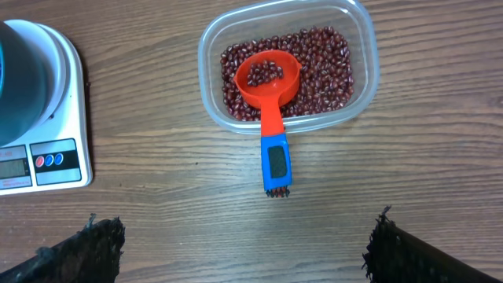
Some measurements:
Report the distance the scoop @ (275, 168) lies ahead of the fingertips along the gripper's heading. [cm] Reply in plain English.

The scoop @ (275, 168) lies ahead of the gripper tips, along the gripper axis, by 10.2 centimeters.

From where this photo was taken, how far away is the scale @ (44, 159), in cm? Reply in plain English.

The depth of the scale @ (44, 159) is 32.6 centimeters.

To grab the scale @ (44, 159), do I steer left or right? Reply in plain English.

To bring the tool in line with the scale @ (44, 159), nudge it left.

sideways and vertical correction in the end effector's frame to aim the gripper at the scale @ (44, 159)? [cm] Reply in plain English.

Aligning the claw with the scale @ (44, 159) in gripper coordinates takes 26.6 centimeters left and 8.7 centimeters down.

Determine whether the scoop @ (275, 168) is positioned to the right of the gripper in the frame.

Yes

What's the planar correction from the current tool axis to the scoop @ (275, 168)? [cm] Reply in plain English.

The in-plane displacement from the gripper axis to the scoop @ (275, 168) amounts to 2.0 centimeters right and 3.3 centimeters down.

